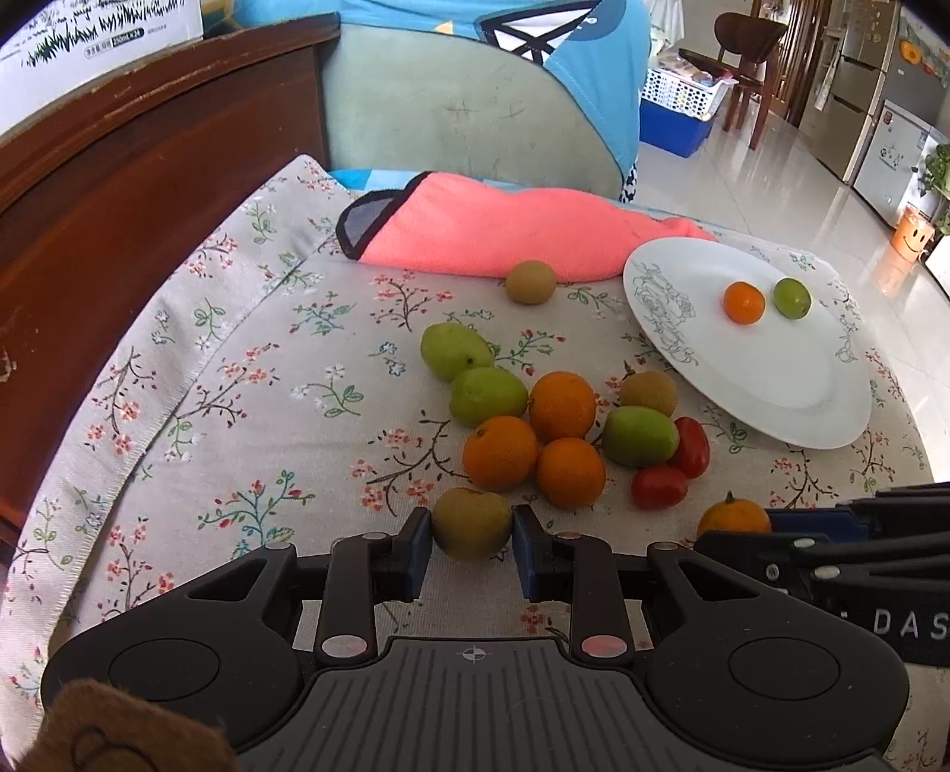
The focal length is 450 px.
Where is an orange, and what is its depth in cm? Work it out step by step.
Position in the image: (569, 472)
Opposite edges: (570, 437), (570, 509)
Apparent span = 509 - 437 = 72 px
Physical span ≈ 2.9 cm
Distance = focal length · physical span / apparent span = 450 · 2.9 / 72 = 18.1 cm
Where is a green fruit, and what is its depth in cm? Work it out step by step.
Position in the image: (638, 435)
Opposite edges: (640, 406), (640, 467)
Apparent span = 467 - 406 = 61 px
Physical span ≈ 2.7 cm
Distance = focal length · physical span / apparent span = 450 · 2.7 / 61 = 19.9 cm
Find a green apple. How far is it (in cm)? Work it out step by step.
Position in the image: (483, 392)
Opposite edges: (450, 402), (524, 385)
Apparent span = √((524 - 450)² + (402 - 385)²) = 76 px
Physical span ≈ 3.4 cm
Distance = focal length · physical span / apparent span = 450 · 3.4 / 76 = 20.1 cm
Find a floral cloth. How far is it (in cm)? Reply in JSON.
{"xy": [268, 400], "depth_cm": 21.3}
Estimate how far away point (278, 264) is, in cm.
27.7
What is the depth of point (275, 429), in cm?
20.2
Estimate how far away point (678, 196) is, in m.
1.14
